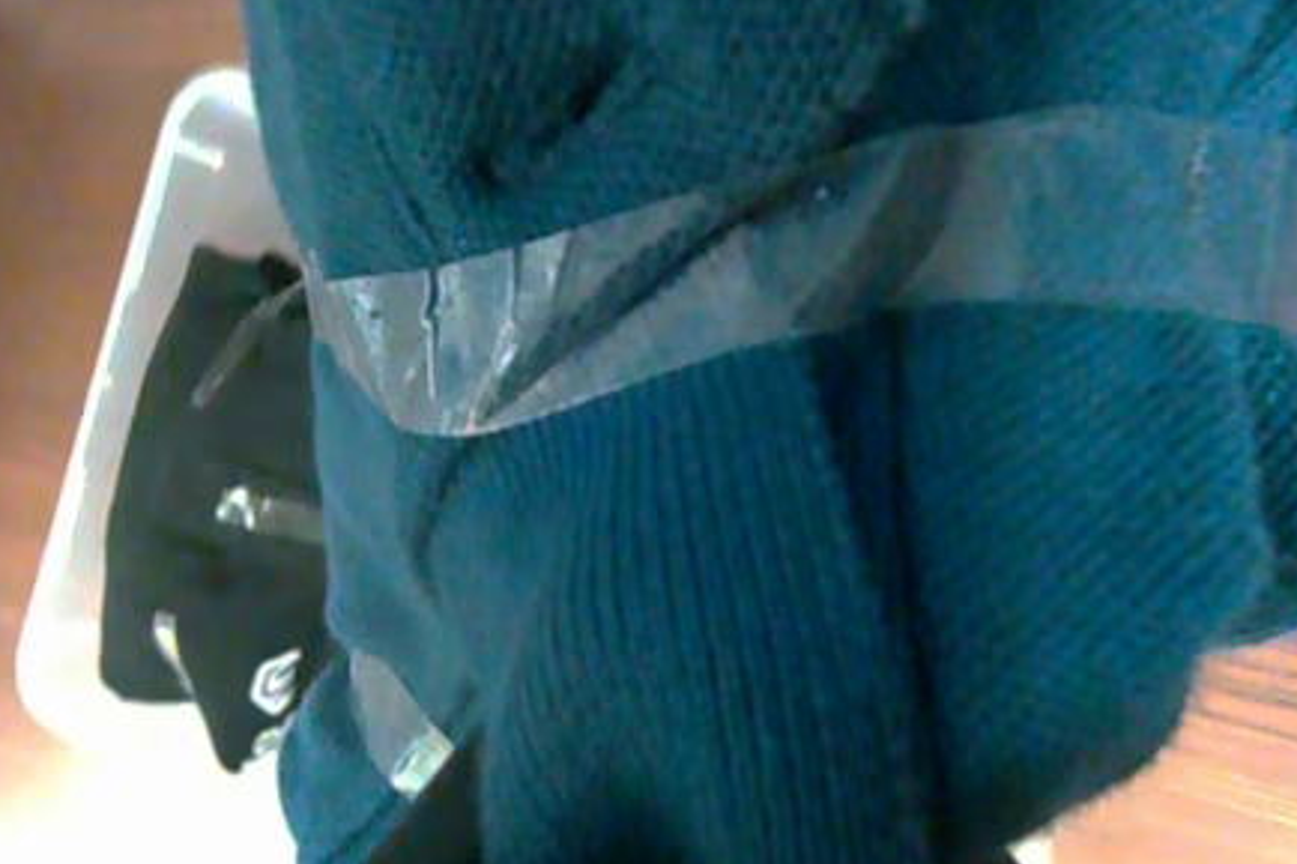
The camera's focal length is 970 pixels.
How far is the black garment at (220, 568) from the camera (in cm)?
39.0
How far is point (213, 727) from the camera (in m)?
0.36
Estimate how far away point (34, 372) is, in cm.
64.9
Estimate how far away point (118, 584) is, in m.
0.39
